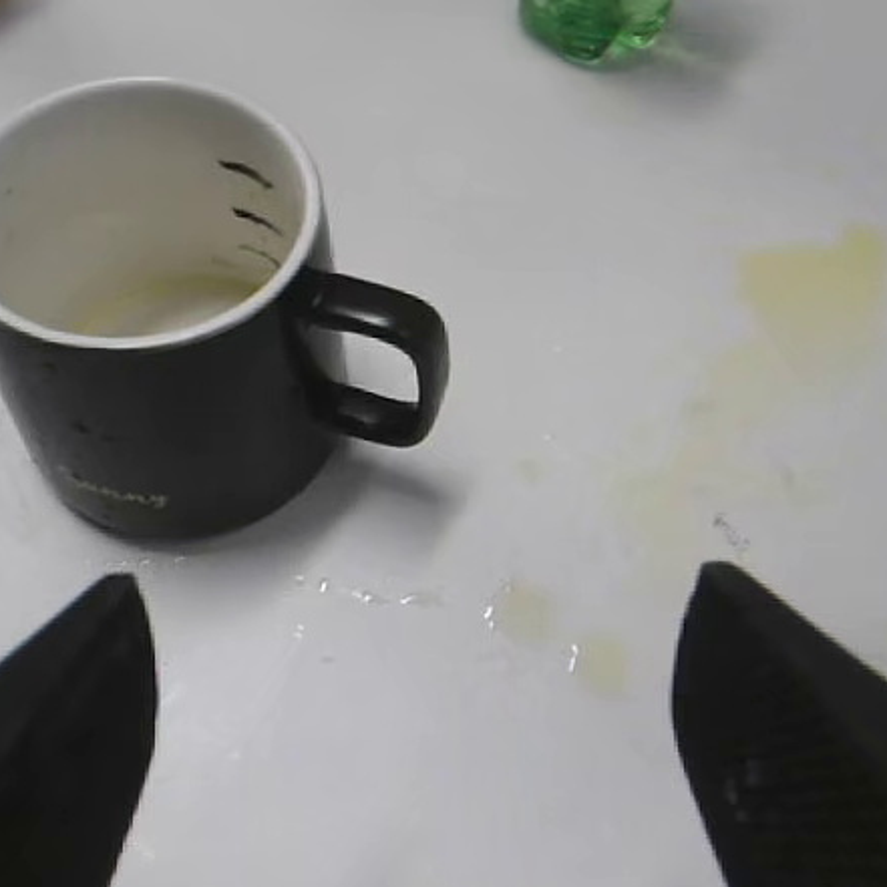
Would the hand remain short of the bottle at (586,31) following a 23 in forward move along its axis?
no
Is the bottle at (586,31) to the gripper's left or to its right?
Right, judging by the image.
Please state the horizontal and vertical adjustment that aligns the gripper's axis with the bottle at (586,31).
Shift 2.6 in to the right and 2.4 in up.
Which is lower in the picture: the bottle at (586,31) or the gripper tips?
In the picture, the gripper tips appear lower than the bottle at (586,31).
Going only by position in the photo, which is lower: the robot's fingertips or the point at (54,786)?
In the photo, the point at (54,786) appears lower than the robot's fingertips.
